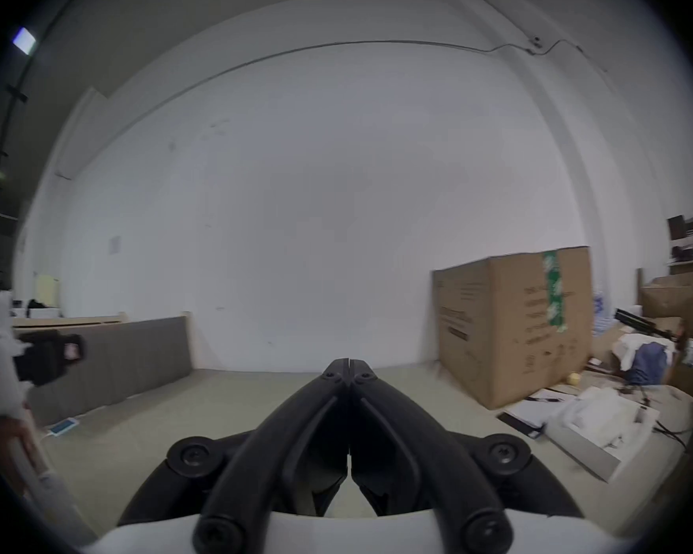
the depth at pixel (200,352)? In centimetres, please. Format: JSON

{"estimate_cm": 122.4}

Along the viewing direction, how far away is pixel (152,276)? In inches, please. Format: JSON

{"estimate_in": 50.2}

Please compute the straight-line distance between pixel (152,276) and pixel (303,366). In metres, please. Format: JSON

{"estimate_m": 1.320}

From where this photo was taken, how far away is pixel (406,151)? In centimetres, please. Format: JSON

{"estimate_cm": 122.5}

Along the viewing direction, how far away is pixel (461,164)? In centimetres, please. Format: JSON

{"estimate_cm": 120.3}

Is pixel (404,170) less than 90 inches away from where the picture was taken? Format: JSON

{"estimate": true}

